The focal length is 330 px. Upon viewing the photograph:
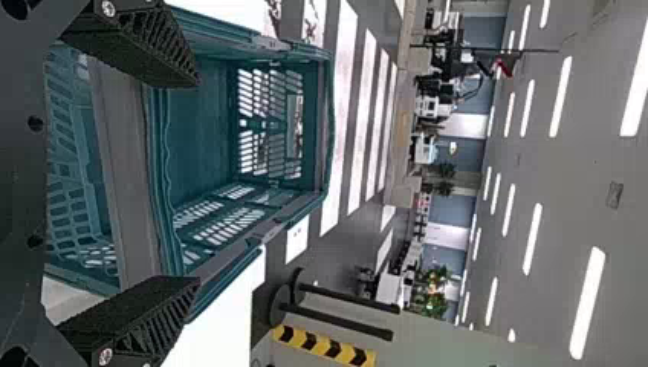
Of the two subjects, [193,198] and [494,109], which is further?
[494,109]

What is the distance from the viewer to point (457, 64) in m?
9.12

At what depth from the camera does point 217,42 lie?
25.8 centimetres

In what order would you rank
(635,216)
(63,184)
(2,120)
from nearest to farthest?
(2,120), (63,184), (635,216)

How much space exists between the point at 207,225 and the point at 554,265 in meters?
5.42

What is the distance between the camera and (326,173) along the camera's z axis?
472 mm

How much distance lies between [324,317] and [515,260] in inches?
221.98

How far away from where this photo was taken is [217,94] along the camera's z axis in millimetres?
461

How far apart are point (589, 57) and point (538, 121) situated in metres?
2.10

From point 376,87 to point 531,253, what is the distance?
3867mm

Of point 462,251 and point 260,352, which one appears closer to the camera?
point 260,352

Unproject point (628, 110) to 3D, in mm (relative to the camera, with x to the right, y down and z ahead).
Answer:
(2970, -694, 3204)

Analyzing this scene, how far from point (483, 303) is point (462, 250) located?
207.55 inches

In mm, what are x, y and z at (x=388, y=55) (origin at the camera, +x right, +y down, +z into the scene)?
(1000, -1953, 5113)

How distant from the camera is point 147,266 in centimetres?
20.7

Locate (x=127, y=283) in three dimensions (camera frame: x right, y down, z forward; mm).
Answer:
(-126, 65, 210)

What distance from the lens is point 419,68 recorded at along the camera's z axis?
620.6cm

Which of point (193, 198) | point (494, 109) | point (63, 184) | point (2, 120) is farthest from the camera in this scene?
point (494, 109)

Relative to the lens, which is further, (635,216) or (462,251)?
(462,251)

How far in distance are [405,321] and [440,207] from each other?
12.30 m

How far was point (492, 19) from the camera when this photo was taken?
11724 mm

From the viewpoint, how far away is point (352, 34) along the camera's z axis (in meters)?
3.34

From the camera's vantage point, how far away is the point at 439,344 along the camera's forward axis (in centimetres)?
254.2
